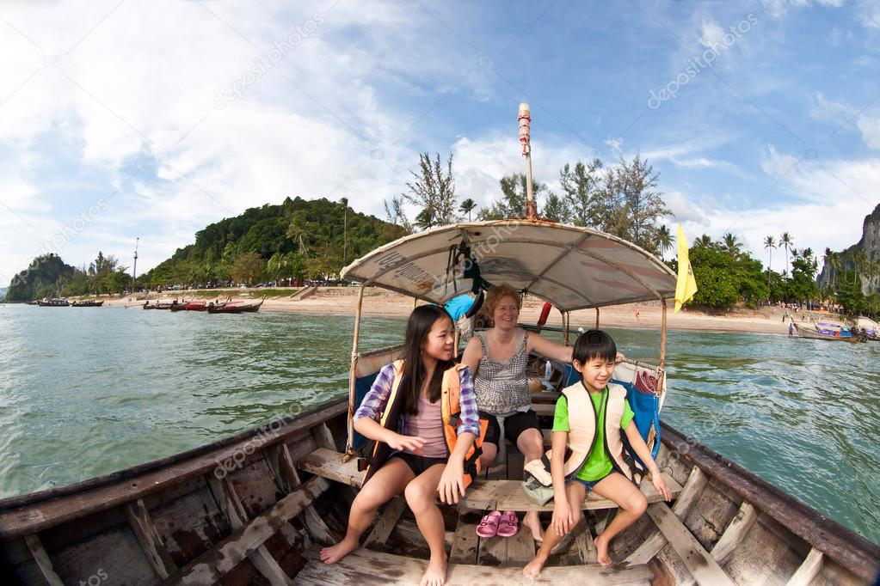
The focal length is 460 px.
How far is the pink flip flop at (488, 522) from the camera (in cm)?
296.3
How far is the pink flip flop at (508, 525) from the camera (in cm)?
299.2
